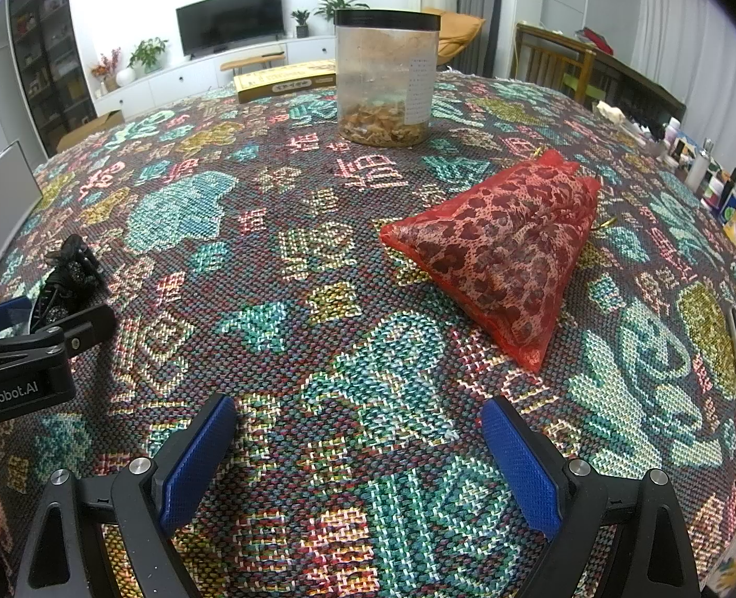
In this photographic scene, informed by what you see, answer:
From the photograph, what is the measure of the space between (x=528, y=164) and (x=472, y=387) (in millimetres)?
116

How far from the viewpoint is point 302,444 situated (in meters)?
0.103

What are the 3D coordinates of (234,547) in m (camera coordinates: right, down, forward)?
(-0.044, 0.083, 0.077)

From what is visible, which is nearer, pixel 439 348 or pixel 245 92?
pixel 439 348

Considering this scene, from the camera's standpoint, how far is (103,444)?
0.306 feet

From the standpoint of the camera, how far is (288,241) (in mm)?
169

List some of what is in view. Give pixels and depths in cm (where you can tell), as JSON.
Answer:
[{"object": "black accessory", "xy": [64, 283]}, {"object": "pouch", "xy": [502, 252], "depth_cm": 11.6}]

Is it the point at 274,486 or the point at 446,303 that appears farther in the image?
the point at 446,303

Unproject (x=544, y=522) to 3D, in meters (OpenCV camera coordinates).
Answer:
(0.045, 0.054, 0.056)

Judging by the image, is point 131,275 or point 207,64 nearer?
point 131,275

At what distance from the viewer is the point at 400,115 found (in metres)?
0.226

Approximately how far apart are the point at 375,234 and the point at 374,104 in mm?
128

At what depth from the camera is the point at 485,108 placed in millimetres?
340

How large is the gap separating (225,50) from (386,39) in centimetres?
278.7

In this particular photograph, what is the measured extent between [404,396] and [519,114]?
40.2cm

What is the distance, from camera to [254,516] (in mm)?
86

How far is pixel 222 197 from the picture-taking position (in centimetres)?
19.8

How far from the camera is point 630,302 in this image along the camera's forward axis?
0.478 feet
